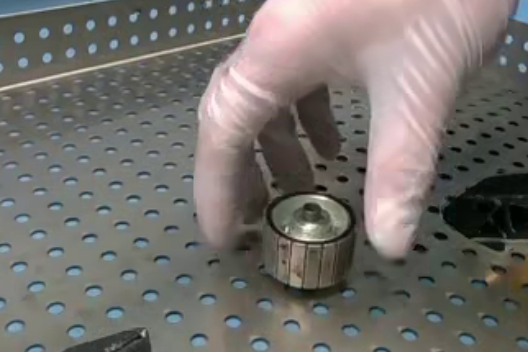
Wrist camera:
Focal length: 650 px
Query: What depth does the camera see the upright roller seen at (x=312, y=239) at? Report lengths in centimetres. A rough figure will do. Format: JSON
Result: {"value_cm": 23}
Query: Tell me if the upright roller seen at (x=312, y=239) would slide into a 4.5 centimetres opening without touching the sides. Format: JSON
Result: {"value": true}
